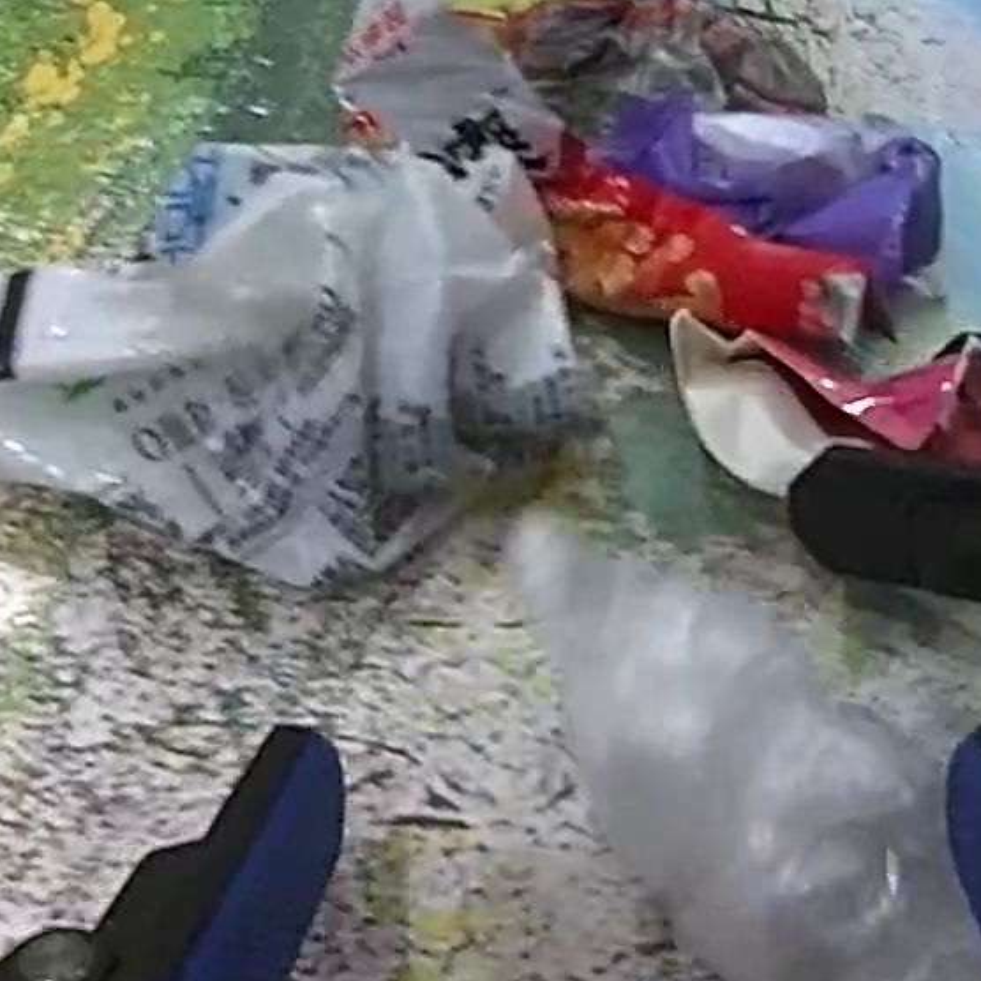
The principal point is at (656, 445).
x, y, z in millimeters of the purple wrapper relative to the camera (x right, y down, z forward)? (28, -52, 188)
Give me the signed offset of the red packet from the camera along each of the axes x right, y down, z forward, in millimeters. (8, -31, 174)
